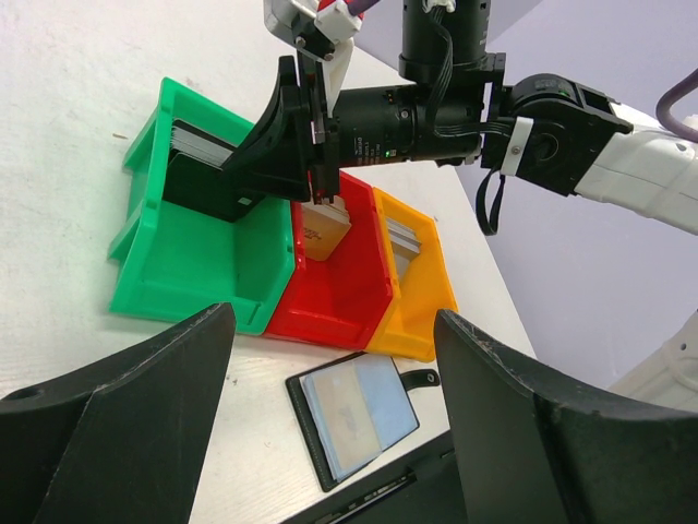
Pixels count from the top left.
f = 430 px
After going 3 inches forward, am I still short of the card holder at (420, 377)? Yes.
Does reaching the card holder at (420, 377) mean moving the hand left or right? right
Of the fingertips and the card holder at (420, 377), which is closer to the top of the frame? The fingertips.
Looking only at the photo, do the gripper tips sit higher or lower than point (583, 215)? Lower.
